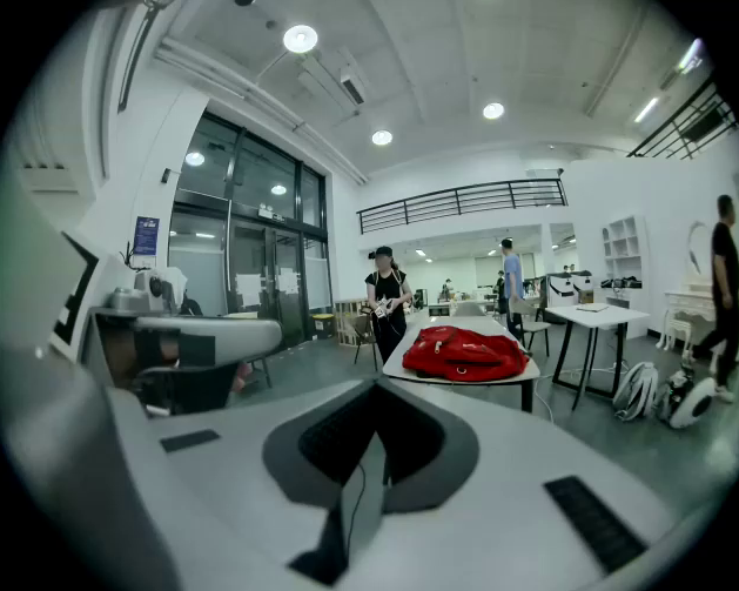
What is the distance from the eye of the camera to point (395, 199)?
4.83 metres

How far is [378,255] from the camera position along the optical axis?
68.49 inches

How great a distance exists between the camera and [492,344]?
697 millimetres

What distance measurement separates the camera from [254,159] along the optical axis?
8.868ft

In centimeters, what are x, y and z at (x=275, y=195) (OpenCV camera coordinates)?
(-199.2, -209.8, 322.1)

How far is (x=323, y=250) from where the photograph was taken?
4413mm

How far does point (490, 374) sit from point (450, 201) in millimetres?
4832

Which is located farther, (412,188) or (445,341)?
(412,188)

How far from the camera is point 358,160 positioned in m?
4.39

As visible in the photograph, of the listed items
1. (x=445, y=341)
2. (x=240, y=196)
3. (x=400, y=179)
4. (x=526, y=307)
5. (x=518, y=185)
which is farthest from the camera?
(x=400, y=179)

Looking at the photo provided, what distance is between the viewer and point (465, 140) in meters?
3.45

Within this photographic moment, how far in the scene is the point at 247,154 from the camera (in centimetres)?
254.6

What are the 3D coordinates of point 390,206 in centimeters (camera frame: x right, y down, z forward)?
(61.7, -264.2, 490.0)

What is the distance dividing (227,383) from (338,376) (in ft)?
7.51

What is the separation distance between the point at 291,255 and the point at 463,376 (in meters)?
3.78

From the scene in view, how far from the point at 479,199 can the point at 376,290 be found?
4.10 meters

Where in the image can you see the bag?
(464, 351)

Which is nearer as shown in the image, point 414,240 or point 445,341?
point 445,341
